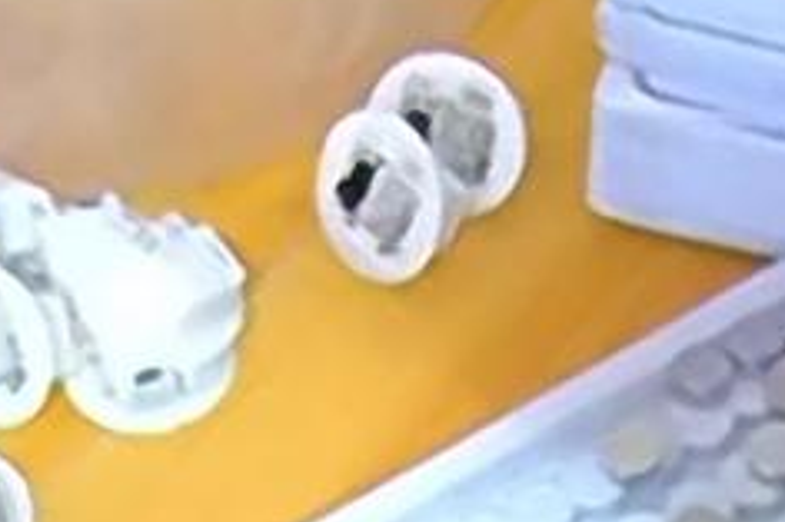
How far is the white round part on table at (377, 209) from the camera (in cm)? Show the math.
Edge pixels: (390, 112), (390, 288)
Physical size ≈ 3.5 cm
Size in pixels = 288 - 112 = 176 px
Focal length ≈ 2190 px
Depth = focal length × physical size / size in pixels = 2190 × 3.5 / 176 = 43.6 cm
